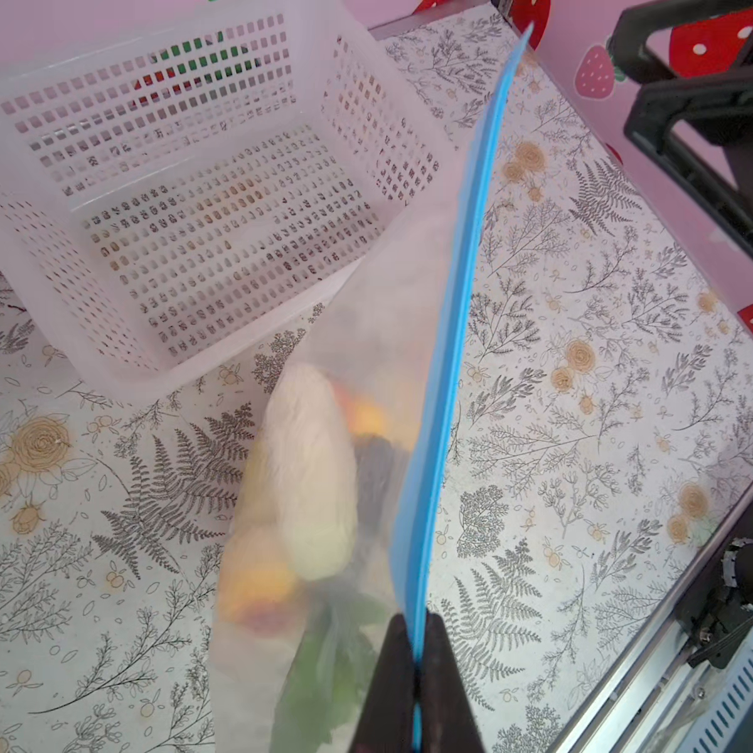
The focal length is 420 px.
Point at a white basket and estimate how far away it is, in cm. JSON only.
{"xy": [178, 176], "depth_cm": 43.1}
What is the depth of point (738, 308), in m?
0.63
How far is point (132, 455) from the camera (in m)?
0.37
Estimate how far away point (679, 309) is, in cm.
56.0
